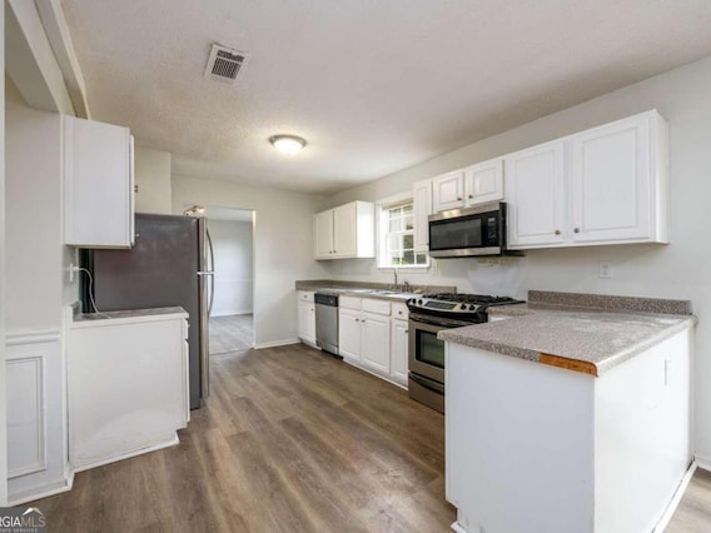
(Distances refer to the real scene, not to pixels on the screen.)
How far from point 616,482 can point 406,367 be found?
2.17 m

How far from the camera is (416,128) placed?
9.89ft

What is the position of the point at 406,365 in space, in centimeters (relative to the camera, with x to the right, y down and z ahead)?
(51, 99, 330)

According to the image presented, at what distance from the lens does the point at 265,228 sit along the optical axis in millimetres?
5257

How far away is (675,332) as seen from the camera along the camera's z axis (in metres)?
1.66

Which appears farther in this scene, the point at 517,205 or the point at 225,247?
the point at 225,247

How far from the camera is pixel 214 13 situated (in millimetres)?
1685

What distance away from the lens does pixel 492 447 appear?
4.53ft

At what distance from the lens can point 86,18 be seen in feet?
5.71

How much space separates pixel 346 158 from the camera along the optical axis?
12.6 feet

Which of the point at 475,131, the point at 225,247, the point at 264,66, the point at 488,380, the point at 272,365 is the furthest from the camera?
the point at 225,247

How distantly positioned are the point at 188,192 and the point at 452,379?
439 cm

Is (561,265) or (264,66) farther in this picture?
(561,265)

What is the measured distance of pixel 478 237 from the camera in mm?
2779

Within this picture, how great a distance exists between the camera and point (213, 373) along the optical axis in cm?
399

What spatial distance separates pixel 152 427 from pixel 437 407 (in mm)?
2168

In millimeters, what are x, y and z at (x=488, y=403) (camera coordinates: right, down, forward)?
(572, 585, 1395)

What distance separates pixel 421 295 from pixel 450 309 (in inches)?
33.4

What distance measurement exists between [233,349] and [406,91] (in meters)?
4.32

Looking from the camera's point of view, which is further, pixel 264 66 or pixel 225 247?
pixel 225 247

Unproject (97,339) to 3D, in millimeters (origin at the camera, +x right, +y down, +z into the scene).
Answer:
(-1668, 474, 2230)

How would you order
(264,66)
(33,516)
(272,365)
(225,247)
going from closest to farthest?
(33,516) < (264,66) < (272,365) < (225,247)

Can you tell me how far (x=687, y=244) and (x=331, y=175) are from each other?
3.71 metres
